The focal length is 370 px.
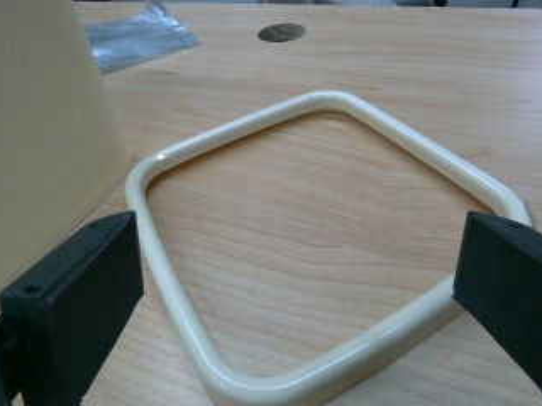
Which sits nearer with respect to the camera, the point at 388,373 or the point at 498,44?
the point at 388,373

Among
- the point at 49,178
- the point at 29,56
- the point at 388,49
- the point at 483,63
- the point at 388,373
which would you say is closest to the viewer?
the point at 388,373

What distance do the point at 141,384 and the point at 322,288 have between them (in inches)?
3.21

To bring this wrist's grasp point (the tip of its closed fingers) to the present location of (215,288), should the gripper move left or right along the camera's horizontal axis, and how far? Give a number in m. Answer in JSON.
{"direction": "left", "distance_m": 0.032}

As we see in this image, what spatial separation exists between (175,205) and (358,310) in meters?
0.113

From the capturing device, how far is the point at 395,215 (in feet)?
0.610

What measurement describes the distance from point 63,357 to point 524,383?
0.474 feet

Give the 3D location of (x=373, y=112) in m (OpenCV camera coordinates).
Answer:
(0.063, -0.056, 0.228)

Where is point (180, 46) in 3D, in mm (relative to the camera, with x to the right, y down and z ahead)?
(-92, -160, 373)

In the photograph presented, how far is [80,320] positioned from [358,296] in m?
0.116

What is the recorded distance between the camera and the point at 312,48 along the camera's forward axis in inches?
13.32

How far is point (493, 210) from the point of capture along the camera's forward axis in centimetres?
17.5

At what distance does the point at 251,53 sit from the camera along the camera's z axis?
344 millimetres

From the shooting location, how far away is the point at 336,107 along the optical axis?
24.7cm

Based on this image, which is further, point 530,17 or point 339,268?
point 530,17

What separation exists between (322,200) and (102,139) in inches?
5.04

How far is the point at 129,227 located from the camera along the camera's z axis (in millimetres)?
89

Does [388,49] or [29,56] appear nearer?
[29,56]

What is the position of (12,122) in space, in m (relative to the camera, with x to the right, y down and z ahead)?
(-0.113, -0.035, 0.158)

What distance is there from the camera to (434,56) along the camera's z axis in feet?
0.995

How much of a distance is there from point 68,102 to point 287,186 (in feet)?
0.396

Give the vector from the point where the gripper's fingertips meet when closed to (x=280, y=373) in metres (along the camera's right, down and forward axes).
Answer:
(-0.004, 0.057, 0.025)

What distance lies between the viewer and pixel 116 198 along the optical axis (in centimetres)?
21.6

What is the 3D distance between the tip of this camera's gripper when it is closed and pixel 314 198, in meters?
0.089

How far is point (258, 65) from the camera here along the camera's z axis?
325mm

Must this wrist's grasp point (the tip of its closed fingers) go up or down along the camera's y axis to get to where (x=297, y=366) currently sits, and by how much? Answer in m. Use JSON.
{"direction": "down", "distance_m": 0.055}

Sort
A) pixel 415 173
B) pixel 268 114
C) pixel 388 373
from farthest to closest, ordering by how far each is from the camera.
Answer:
1. pixel 268 114
2. pixel 415 173
3. pixel 388 373
